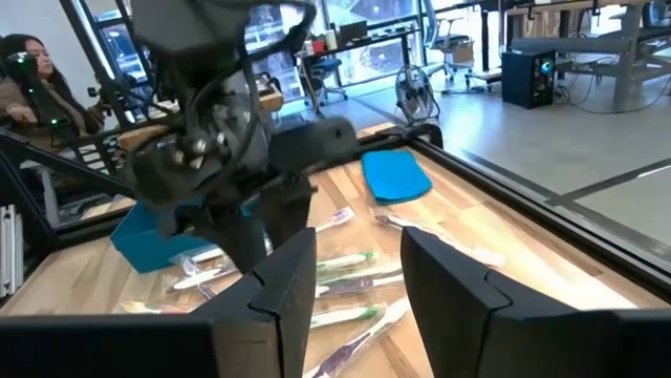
1. For a straight-on approach to the toothbrush at (339, 358), what lateral and vertical repositioning does the gripper need first?
0.6 cm to the left, 19.4 cm down
2. how far till the fingertips are even with the toothbrush at (339, 358)
about 13.4 cm
